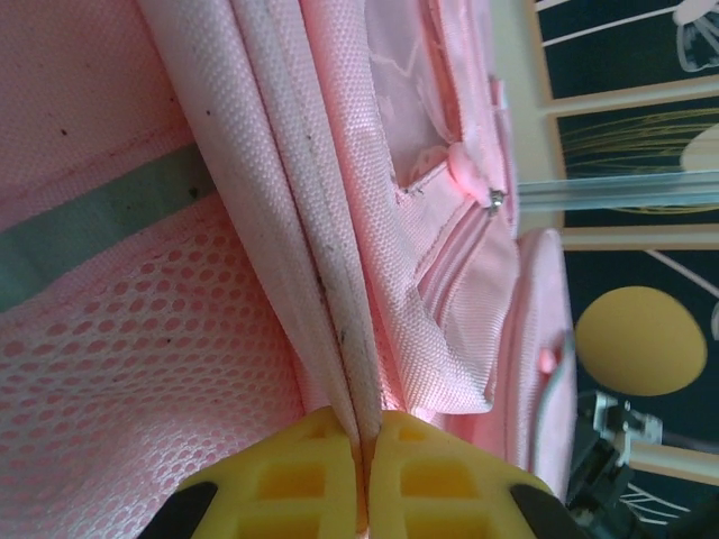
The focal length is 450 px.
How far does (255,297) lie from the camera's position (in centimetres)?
9.8

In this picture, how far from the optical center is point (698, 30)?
0.445m

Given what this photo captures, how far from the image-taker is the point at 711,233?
704 mm

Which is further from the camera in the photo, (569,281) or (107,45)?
(569,281)

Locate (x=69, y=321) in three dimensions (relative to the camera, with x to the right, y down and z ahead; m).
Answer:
(-0.050, 0.009, 0.077)

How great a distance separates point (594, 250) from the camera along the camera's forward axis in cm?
77.9

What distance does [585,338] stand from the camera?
0.752 m

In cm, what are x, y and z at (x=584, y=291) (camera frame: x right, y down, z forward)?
(39.7, 3.4, 77.1)

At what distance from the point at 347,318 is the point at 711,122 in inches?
28.25

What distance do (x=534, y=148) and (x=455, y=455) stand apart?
0.714 metres

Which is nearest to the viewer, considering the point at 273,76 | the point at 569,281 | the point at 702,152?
the point at 273,76

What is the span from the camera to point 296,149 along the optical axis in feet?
0.241

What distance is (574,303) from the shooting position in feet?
2.537

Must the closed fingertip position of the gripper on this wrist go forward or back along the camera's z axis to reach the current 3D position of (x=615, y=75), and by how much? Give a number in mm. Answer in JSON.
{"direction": "forward", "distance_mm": 424}

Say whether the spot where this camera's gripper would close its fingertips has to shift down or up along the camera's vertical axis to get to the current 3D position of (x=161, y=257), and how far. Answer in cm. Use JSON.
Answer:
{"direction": "up", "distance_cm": 3.7}

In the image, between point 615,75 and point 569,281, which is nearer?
point 615,75

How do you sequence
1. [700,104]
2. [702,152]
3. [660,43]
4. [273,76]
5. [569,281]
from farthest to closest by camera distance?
[569,281] > [702,152] > [700,104] > [660,43] > [273,76]

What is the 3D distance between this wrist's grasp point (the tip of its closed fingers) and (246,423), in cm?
2.9

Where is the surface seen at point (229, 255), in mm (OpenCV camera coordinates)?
(-27, -3, 93)

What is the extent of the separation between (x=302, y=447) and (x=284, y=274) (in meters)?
0.029

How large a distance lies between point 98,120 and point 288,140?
3.7cm

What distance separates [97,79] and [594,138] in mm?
714

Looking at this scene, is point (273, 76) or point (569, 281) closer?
point (273, 76)

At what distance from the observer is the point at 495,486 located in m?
0.063

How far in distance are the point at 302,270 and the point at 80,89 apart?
51 mm

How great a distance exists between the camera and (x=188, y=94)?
6.7 centimetres

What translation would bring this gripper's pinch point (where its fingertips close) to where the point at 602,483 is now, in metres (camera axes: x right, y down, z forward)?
(0.181, 0.123, 0.233)
